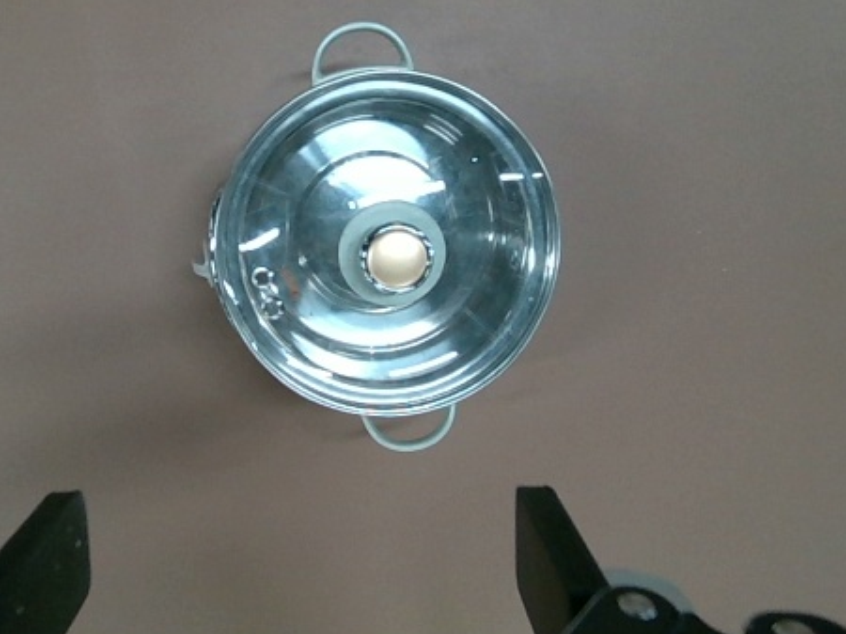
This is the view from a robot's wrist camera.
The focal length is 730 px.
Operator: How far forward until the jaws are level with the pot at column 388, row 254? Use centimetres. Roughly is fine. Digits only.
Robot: 29
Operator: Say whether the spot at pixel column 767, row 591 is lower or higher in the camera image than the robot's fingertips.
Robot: lower
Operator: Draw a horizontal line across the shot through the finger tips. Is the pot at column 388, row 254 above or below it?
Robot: above
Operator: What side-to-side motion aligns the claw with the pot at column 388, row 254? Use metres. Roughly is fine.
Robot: right: 0.04
